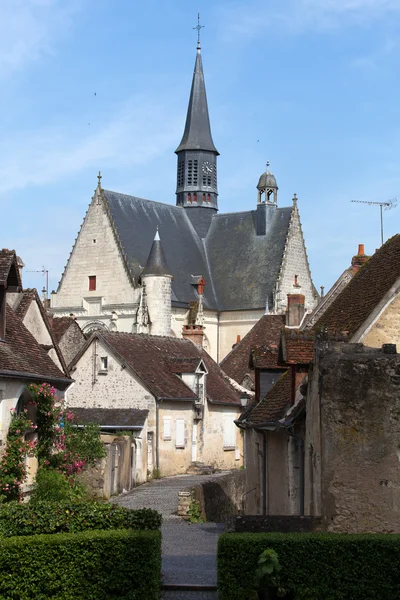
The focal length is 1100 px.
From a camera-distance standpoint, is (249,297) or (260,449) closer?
(260,449)

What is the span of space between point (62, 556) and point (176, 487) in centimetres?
1946

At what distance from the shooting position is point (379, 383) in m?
12.7

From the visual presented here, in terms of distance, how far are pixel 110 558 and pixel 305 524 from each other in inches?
92.0

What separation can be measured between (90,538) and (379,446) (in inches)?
137

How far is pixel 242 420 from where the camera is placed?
78.2ft

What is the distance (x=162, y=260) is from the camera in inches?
2616

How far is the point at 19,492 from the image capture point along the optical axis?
17422 mm

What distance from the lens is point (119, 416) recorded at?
115 ft

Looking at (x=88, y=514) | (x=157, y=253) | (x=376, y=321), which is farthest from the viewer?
(x=157, y=253)

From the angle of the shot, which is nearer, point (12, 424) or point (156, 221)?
point (12, 424)

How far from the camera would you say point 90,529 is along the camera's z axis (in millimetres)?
12344

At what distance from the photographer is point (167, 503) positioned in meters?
26.3

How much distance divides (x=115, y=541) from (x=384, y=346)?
3.98 metres

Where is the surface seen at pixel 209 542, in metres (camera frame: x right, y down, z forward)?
(0.16, 4.04, 18.31)

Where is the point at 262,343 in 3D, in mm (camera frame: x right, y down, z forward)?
(2641, 1838, 46500)

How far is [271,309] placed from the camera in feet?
229

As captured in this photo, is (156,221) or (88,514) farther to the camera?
(156,221)

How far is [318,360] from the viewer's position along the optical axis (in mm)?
13234

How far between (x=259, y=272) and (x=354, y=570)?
61.2 m

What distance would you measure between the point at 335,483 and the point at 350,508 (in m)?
0.33

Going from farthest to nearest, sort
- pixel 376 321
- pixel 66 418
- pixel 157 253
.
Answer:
pixel 157 253 → pixel 66 418 → pixel 376 321

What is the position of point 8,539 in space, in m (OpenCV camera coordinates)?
(-2.03, 2.54, 11.65)
